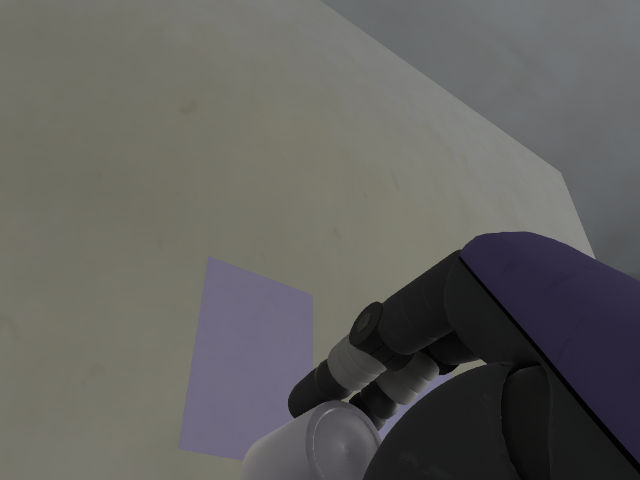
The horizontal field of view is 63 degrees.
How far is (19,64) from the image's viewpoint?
0.391m

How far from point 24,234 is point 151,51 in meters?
0.241

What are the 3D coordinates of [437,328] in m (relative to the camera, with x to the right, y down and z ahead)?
(0.032, 0.024, 0.140)

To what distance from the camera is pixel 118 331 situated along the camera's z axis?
1.077 feet

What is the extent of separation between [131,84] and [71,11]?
0.277 ft

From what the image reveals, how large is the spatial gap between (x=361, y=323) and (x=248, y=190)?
32.7cm

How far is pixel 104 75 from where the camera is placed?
0.437 meters

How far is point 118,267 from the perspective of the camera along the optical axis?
0.352 m

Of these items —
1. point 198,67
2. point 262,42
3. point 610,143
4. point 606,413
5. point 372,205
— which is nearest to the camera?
point 606,413

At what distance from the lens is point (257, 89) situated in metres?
0.560

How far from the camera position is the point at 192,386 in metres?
0.338

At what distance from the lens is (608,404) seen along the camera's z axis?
0.062 metres

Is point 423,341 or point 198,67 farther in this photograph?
point 198,67

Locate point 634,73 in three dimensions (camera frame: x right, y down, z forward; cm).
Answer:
(93.3, -49.4, 153.5)

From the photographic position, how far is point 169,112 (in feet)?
1.511

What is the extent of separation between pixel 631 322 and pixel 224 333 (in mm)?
328

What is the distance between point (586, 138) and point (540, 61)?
14.87 inches

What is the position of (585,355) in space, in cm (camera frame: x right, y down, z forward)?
(3.6, 1.6, 7.1)

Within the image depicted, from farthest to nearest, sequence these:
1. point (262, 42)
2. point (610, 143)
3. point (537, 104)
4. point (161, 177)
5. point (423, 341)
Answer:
point (610, 143) > point (537, 104) > point (262, 42) > point (161, 177) > point (423, 341)

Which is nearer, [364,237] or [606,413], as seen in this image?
[606,413]

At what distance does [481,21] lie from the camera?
1.414 metres

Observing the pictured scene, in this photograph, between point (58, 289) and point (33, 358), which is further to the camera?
point (58, 289)

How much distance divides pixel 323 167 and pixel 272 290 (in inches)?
7.28
